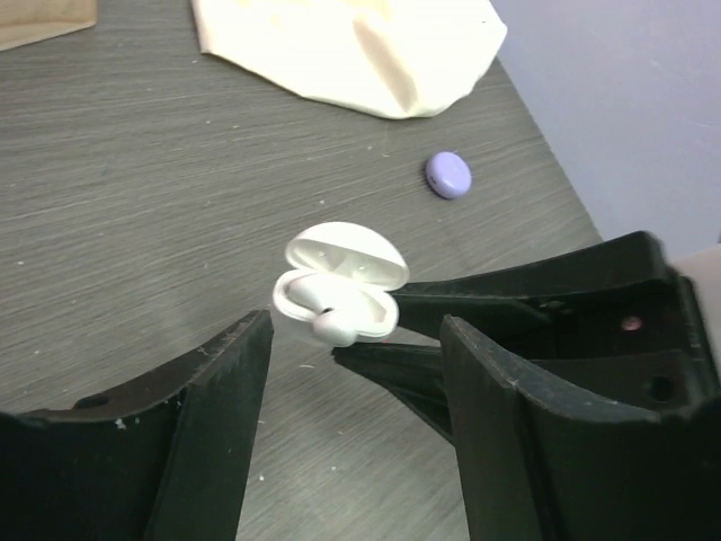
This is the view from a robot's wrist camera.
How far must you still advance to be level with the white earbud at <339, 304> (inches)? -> 0.4 in
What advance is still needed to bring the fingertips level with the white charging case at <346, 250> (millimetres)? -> 26 mm
